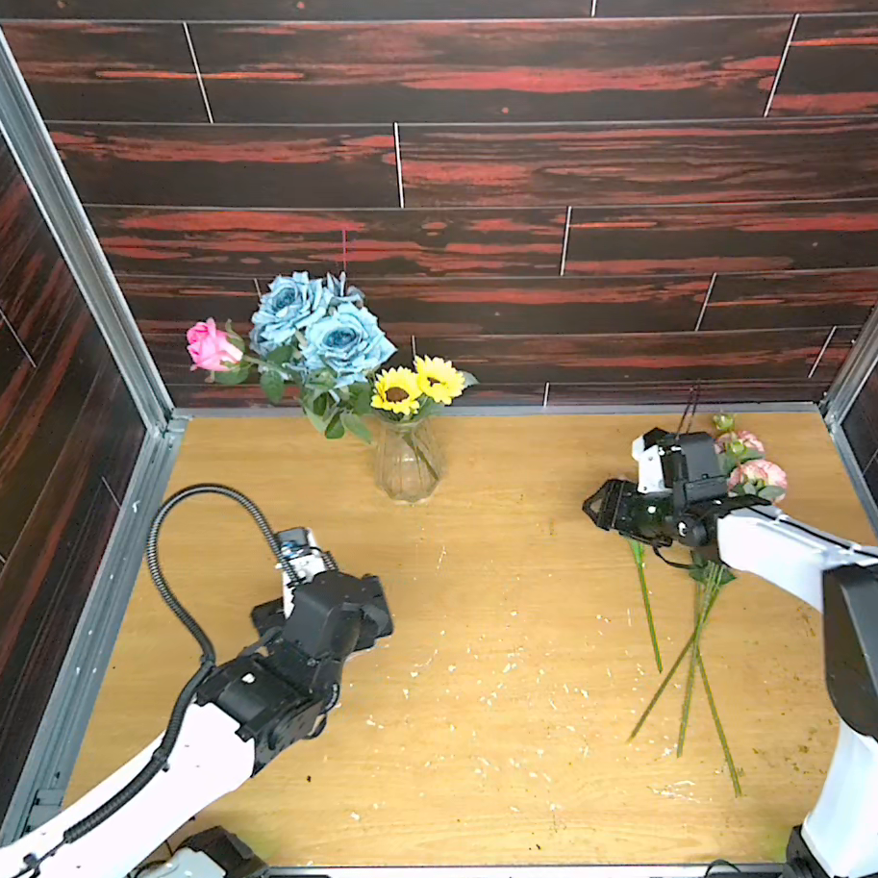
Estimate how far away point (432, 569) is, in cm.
102.8
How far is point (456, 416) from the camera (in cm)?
121.8
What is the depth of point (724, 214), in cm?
96.1
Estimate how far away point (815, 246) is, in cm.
100.8
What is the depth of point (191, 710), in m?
0.550
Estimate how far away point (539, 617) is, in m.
0.982
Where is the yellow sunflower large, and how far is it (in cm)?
(395, 389), 96.4 cm
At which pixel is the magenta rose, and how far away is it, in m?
(211, 348), 0.744 m
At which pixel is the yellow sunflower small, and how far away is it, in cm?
(440, 379), 96.2 cm
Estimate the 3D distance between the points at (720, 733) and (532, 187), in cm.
73.8
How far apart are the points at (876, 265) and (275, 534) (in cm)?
94.7
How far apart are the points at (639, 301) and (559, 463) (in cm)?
27.9
